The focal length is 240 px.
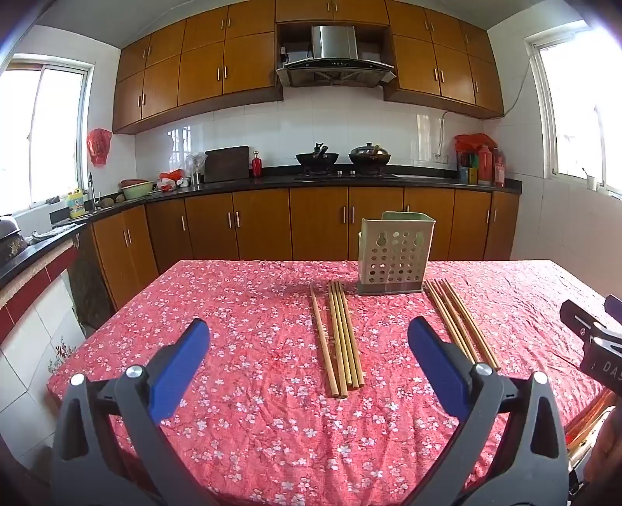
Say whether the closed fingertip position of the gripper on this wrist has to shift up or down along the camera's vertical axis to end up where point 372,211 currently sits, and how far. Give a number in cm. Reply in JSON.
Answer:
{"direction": "up", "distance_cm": 31.9}

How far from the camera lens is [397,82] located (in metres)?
1.387

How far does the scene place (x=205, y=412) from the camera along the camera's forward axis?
0.201m

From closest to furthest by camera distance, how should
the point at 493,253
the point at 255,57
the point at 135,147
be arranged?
the point at 255,57 → the point at 493,253 → the point at 135,147

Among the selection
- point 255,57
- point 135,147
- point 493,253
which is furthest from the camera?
point 135,147

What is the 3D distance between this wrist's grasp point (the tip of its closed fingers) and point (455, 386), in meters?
0.086

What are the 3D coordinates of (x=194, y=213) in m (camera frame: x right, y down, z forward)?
(-0.825, -0.289, 1.547)

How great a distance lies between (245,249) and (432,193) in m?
1.374

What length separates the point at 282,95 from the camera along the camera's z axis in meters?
1.731

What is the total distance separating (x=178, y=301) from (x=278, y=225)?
1199 millimetres

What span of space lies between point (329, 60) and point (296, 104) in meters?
0.582

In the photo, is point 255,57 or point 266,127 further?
point 266,127

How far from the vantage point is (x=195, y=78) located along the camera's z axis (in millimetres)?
1355

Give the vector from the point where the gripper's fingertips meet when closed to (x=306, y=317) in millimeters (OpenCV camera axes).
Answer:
(-5, 67, 248)

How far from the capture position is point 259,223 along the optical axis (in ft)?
5.157

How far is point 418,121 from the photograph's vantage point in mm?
1789

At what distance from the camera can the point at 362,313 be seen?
38.2cm

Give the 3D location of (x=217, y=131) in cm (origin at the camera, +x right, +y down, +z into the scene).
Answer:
(-84.6, -112.1, 186.6)

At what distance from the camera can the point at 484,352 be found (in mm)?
252

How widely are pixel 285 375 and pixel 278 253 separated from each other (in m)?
1.408

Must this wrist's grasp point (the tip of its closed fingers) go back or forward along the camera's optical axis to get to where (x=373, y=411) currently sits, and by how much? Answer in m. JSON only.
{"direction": "forward", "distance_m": 0.075}

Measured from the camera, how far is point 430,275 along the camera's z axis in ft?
1.623

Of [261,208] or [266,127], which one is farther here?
[266,127]

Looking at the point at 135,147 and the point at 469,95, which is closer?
the point at 469,95

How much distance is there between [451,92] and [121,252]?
108.97 inches

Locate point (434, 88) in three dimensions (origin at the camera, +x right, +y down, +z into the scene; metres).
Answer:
(0.980, -1.307, 1.362)

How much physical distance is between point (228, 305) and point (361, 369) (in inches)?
10.37
